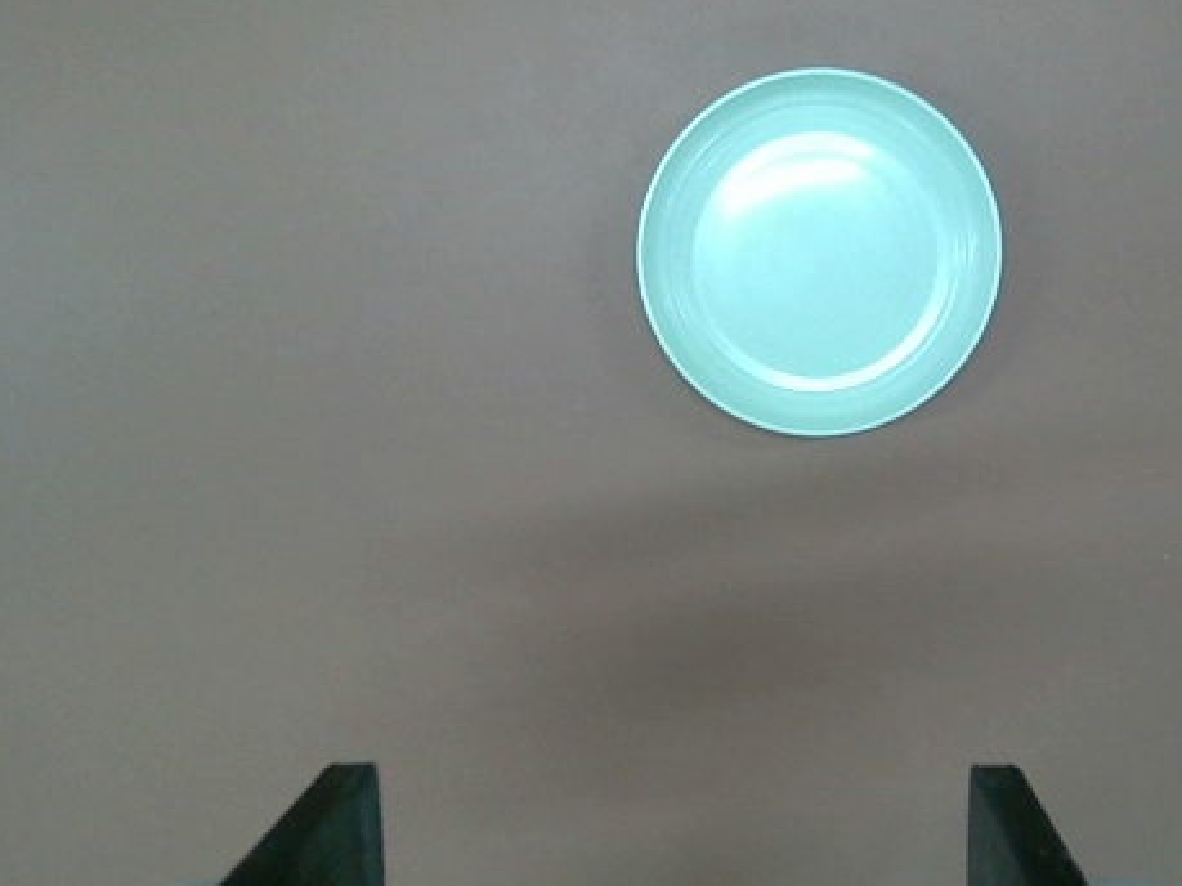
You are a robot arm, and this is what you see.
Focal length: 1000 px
Question: Looking at the picture, what's the actual width of the plate at (820, 248)?
A. 3.3 centimeters B. 6.0 centimeters C. 19.7 centimeters D. 10.9 centimeters
Answer: C.

